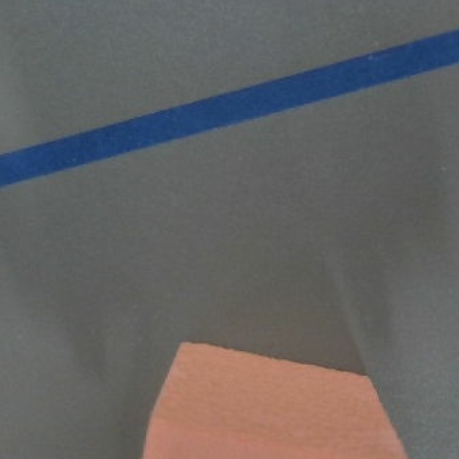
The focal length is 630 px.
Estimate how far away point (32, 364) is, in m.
0.209
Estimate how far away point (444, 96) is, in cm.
19.8
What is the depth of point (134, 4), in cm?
20.1
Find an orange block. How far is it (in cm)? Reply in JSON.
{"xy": [269, 439], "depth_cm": 14.1}
